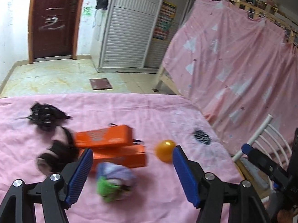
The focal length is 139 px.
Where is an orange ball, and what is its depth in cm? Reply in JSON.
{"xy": [165, 150], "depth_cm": 23.1}
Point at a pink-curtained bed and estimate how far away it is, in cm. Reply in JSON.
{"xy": [244, 62], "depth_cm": 89.2}
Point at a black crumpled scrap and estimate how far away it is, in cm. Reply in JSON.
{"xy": [45, 114], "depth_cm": 20.9}
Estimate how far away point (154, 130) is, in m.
0.288
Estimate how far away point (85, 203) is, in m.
0.151
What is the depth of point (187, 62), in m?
1.391
